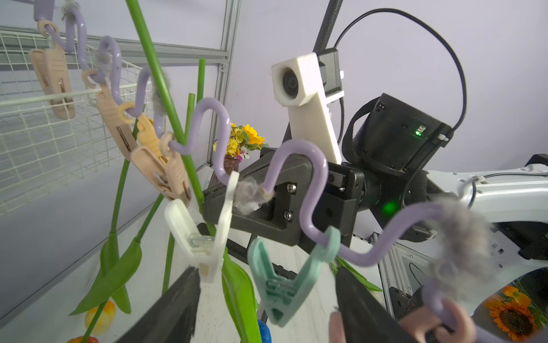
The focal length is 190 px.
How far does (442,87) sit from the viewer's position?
512 mm

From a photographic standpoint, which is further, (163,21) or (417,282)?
(417,282)

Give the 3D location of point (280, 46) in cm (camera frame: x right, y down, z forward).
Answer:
(3.3, -35.3, 59.1)

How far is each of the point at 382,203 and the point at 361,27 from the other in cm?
50.7

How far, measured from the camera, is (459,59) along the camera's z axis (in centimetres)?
48.0

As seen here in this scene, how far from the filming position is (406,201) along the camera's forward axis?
20.4cm

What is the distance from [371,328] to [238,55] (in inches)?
28.22

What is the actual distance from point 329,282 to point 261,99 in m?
0.58

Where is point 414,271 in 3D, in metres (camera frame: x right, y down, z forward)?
(0.500, 0.331, 0.660)

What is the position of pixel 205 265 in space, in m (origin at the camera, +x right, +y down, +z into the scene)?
(-0.035, 0.050, 0.106)

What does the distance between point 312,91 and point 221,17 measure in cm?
59.1

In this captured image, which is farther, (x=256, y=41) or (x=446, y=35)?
(x=256, y=41)

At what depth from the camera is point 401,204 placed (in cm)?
20.0

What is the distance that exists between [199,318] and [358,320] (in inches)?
16.77

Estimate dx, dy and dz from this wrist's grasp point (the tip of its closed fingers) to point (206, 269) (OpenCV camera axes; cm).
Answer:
(-3.5, 0.1, 1.1)

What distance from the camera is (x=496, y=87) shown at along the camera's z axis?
482 millimetres

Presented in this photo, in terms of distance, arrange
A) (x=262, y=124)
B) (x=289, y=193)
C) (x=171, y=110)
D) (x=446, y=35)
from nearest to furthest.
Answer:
(x=171, y=110) → (x=289, y=193) → (x=446, y=35) → (x=262, y=124)

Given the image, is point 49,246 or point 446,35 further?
point 446,35

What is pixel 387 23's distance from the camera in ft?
1.62

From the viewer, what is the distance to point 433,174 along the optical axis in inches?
9.25

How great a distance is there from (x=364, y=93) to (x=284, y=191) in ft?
1.82

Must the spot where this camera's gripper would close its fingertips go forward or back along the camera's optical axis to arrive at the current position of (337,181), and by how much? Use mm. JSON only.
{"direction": "forward", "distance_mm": 50}

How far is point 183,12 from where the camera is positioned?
1.440 feet

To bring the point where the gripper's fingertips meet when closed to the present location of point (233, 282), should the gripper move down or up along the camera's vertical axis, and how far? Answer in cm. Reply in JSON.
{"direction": "down", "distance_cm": 3.0}

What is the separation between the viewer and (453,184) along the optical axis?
0.767 feet

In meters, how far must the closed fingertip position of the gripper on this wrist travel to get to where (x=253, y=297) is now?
0.08

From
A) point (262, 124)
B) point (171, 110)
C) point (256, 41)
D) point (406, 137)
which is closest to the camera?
point (171, 110)
